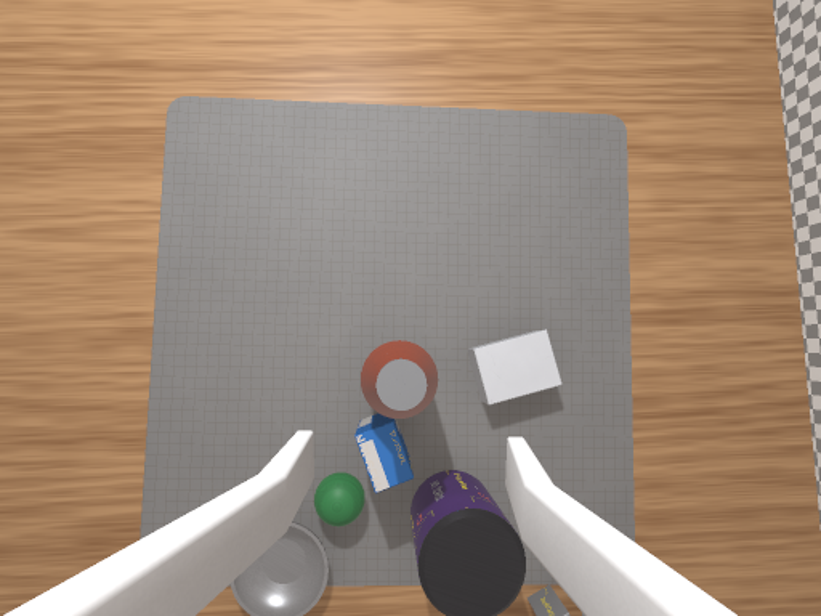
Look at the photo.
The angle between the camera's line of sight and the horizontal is 85°.
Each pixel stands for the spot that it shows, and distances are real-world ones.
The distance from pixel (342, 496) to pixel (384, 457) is 6 centimetres.
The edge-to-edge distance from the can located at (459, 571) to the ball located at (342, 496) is 4 centimetres.
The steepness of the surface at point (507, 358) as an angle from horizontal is 0°.
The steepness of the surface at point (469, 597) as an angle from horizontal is 0°.
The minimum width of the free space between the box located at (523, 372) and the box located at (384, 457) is 8 centimetres.
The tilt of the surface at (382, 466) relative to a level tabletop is 0°.
